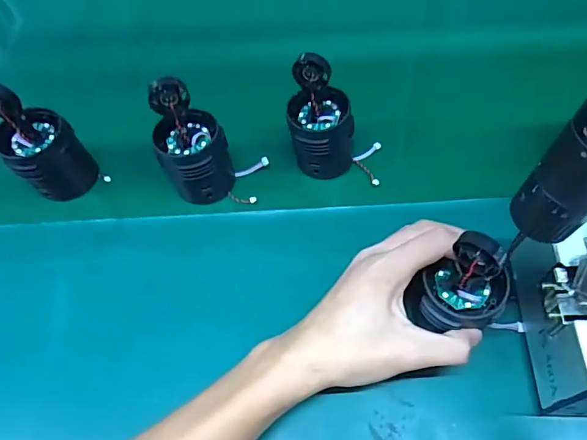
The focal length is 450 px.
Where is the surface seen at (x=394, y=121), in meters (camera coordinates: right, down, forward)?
(0.205, -0.198, 0.906)

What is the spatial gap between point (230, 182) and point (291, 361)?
19.7cm

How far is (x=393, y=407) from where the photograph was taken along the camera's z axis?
0.311 metres

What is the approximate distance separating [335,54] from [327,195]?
0.996 feet

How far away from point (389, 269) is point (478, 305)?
6.5 centimetres

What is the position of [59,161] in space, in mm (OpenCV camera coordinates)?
(-195, -49, 396)

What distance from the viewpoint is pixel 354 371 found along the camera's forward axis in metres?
0.282

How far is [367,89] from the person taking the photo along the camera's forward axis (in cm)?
89.6

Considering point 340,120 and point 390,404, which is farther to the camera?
point 340,120

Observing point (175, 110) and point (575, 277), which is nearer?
point (575, 277)

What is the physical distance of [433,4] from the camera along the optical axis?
77.7 centimetres

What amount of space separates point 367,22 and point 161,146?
0.599m

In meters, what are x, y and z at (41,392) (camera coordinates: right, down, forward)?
(-0.175, 0.120, 0.332)

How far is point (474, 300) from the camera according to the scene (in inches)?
11.28

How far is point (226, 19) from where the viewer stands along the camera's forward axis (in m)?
0.858

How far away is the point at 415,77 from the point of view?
85.4 cm

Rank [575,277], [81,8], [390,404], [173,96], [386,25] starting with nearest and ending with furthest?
[575,277]
[390,404]
[173,96]
[386,25]
[81,8]

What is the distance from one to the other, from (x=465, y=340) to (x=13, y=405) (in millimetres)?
308

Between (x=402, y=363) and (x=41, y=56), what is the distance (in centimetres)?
127.6

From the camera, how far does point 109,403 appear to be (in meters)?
0.330

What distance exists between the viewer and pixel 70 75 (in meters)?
1.254

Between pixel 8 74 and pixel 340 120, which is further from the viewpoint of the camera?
pixel 8 74

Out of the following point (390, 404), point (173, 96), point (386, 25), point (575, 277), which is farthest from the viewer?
point (386, 25)
